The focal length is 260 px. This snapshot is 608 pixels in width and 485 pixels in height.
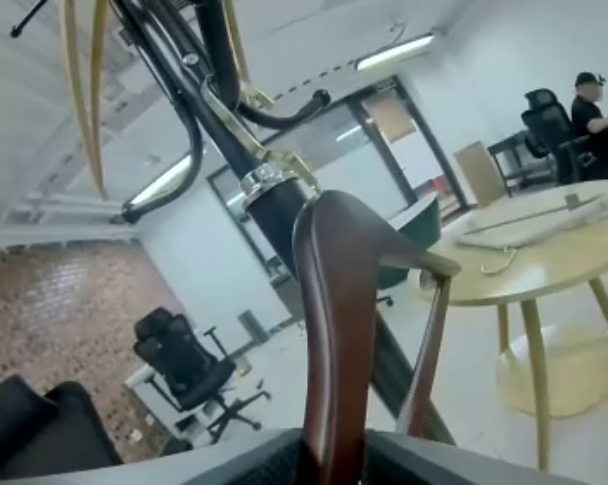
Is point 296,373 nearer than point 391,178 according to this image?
Yes

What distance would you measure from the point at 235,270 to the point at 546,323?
21.232ft

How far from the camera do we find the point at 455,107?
6.677m

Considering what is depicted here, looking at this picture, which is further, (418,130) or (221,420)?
(418,130)

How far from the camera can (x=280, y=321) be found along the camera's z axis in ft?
22.290

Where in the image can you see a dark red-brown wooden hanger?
(335, 377)

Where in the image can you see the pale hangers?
(94, 33)

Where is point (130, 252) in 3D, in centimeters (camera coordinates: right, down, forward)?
(-434.6, 10.0, 612.0)

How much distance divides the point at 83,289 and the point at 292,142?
6.016m

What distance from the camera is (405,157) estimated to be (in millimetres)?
7330

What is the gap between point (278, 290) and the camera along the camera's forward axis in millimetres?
5679

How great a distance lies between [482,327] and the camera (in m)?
2.397

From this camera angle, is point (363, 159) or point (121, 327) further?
point (363, 159)

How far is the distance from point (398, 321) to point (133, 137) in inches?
220.48

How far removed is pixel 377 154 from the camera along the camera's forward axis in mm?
7342

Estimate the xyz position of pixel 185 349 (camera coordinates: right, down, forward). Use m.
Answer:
(-1.784, 1.514, 3.537)

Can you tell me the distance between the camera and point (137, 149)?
4909 millimetres

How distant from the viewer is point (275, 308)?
268.50 inches

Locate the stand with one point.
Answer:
(215, 33)

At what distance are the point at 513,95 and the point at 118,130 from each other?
8243 mm
